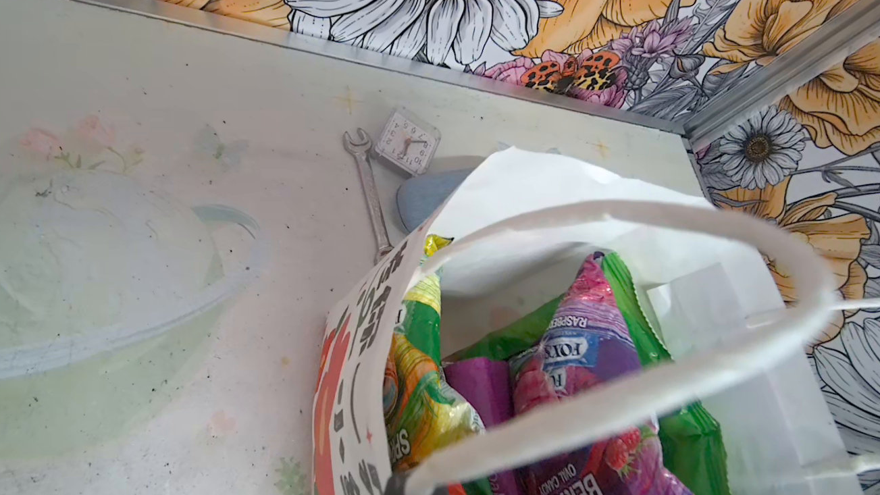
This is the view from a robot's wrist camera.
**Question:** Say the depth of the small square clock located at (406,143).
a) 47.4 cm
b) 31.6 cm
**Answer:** a

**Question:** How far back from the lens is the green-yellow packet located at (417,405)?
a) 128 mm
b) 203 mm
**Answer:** b

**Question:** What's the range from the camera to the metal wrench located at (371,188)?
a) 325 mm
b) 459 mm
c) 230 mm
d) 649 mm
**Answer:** b

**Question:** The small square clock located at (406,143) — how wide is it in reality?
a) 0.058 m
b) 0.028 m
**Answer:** a

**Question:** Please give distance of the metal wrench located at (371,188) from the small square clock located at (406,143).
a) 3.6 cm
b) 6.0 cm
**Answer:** b

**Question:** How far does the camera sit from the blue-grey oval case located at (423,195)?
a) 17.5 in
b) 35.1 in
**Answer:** a

